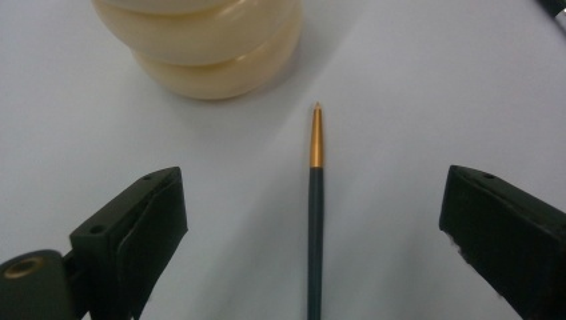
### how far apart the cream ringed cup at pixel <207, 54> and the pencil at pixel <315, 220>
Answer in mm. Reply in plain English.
It's about 96 millimetres.

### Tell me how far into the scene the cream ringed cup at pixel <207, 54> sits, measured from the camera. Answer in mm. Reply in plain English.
I'd say 133 millimetres.

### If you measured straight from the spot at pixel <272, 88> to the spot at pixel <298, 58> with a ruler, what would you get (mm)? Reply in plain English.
Roughly 26 millimetres in a straight line.

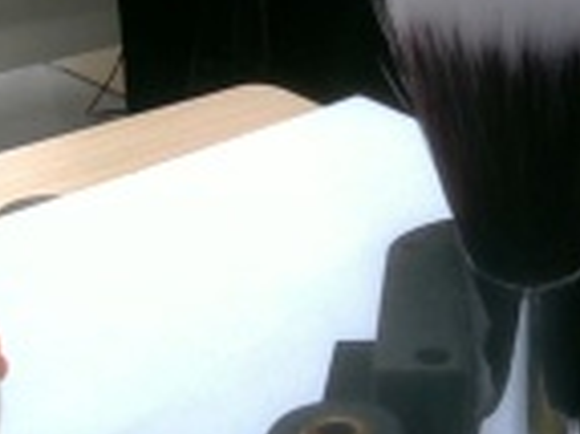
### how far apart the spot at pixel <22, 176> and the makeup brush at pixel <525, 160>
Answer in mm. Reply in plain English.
It's about 516 millimetres.

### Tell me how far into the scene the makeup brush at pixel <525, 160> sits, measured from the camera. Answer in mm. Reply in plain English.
I'd say 78 millimetres.

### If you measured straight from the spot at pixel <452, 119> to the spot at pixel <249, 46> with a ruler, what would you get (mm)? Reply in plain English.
Roughly 1540 millimetres in a straight line.

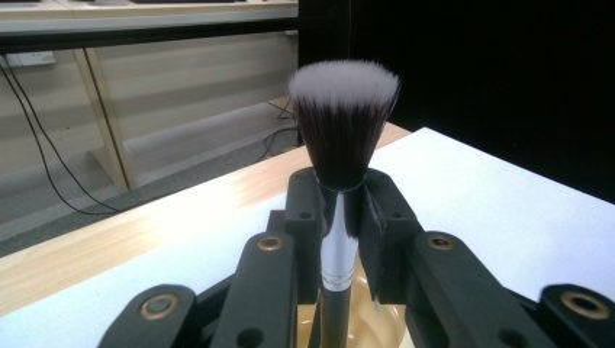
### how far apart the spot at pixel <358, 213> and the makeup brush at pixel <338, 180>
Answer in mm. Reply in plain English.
It's about 13 millimetres.

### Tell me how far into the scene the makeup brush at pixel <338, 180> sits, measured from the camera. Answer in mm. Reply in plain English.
I'd say 84 millimetres.

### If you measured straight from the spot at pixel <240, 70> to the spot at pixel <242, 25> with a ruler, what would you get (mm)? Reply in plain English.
Roughly 570 millimetres in a straight line.

